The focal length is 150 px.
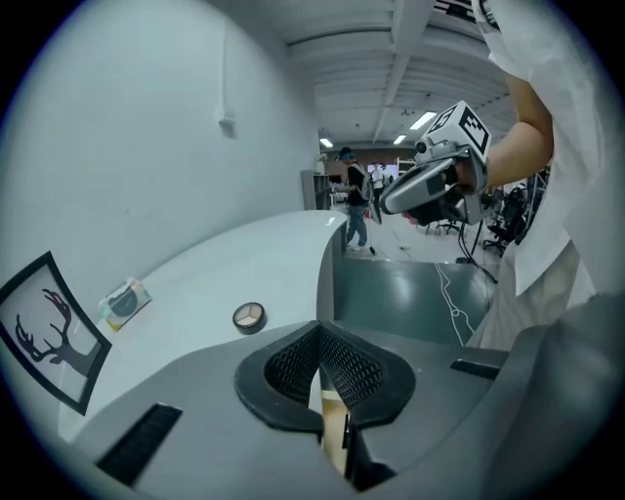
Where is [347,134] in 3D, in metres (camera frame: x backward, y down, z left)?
(-4.136, -3.868, -1.022)

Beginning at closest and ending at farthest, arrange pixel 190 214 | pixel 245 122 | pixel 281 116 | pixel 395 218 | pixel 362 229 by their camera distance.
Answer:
pixel 190 214 → pixel 245 122 → pixel 281 116 → pixel 362 229 → pixel 395 218

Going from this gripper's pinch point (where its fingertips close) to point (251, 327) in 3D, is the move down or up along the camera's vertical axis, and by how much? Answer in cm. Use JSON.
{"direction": "down", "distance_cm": 5.2}

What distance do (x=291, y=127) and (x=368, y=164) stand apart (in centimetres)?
444.1

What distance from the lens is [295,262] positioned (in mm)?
349

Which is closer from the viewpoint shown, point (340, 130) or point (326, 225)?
point (326, 225)

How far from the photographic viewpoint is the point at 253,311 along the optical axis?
19.9 centimetres

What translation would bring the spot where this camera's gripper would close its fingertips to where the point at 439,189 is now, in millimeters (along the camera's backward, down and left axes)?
(-26, -124, -136)

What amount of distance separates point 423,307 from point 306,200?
60.56 inches

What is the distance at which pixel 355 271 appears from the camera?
1.530 meters

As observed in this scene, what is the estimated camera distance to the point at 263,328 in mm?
190

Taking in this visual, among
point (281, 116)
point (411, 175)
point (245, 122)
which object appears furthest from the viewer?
point (281, 116)

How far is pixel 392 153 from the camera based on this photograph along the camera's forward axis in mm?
4351

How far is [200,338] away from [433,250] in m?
2.845

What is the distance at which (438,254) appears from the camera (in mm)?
1950

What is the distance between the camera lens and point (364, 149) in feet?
14.743

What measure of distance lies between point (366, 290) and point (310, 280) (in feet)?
3.701

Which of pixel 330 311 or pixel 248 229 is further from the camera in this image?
pixel 330 311

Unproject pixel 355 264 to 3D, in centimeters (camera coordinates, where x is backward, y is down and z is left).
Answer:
(-165.3, 16.2, -45.2)

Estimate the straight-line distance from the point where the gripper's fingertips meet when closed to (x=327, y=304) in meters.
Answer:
0.805

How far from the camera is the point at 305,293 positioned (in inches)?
9.91

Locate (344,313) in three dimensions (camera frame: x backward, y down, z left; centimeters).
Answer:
(-106.6, 48.9, -21.2)

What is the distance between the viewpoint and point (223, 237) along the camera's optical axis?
21.91 inches

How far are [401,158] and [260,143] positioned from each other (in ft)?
18.029

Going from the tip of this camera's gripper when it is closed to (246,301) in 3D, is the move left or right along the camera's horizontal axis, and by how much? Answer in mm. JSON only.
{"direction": "left", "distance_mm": 132}

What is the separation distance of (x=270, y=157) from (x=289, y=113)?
669mm
